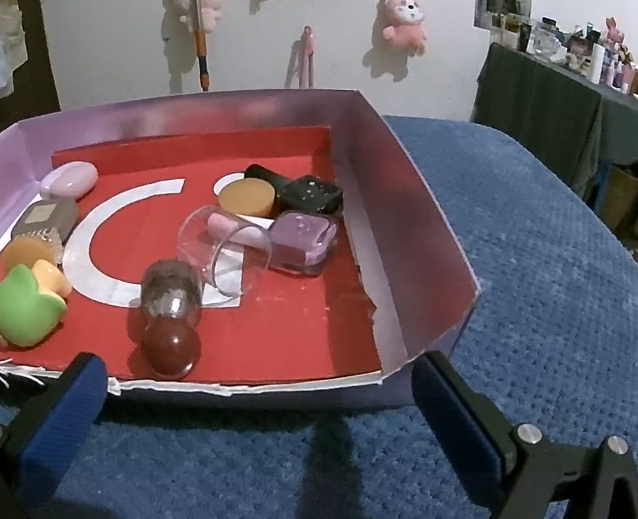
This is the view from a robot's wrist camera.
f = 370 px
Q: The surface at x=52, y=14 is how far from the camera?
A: about 94.6 cm
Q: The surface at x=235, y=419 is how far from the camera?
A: about 14.1 cm
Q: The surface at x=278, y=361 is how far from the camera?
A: about 16.2 cm
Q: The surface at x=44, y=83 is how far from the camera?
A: about 106.0 cm
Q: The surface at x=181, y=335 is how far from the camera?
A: about 14.1 cm
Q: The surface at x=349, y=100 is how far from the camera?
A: about 27.4 cm
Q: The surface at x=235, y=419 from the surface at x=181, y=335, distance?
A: about 4.2 cm
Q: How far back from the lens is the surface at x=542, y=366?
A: about 16.5 cm
